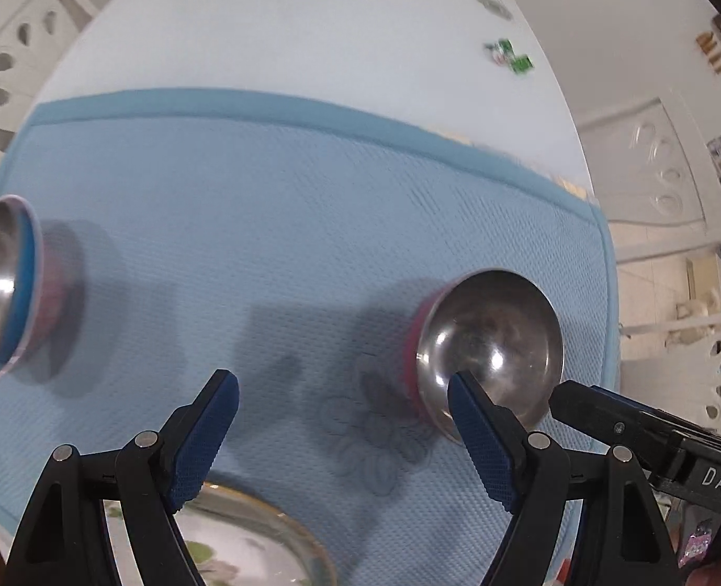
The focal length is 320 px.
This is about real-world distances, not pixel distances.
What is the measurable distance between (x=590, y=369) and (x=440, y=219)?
24.3 centimetres

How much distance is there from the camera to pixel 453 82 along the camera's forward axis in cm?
31.5

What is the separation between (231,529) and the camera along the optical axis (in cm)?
17.5

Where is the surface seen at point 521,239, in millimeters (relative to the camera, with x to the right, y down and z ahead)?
(159, -51, 287)

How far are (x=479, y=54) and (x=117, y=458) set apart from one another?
0.536 m

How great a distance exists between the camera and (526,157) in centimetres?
32.0

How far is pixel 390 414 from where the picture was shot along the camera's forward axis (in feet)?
0.741

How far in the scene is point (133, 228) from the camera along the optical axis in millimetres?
203

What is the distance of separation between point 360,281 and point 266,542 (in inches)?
8.45

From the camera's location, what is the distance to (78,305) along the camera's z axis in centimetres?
18.2

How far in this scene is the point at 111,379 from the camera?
0.596ft

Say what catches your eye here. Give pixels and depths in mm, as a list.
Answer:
- flowered plate (244, 556): 172 mm
- blue mat (266, 212): 230 mm

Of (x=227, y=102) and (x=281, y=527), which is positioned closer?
(x=281, y=527)

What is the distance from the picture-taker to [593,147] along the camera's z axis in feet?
1.829

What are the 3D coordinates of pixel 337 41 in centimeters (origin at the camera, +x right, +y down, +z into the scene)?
(-2.1, -28.9, 28.7)

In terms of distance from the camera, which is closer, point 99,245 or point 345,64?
point 99,245

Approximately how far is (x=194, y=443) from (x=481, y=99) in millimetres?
420

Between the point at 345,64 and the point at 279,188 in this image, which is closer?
the point at 279,188
